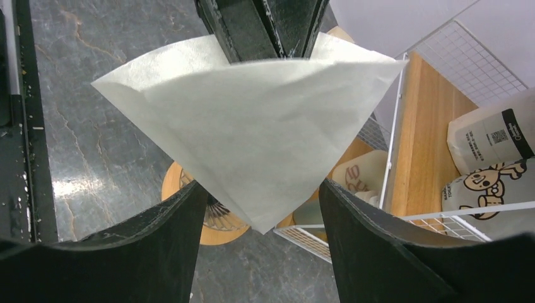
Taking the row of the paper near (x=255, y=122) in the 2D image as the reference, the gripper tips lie below it.
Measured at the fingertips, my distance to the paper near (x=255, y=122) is 0.069 metres.
